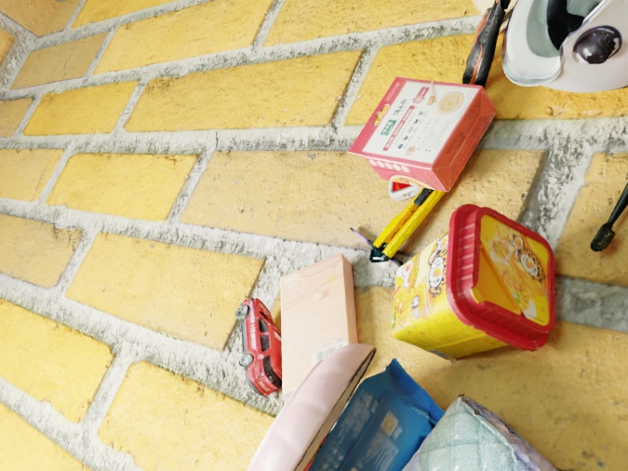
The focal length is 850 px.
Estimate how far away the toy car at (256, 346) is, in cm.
98.1
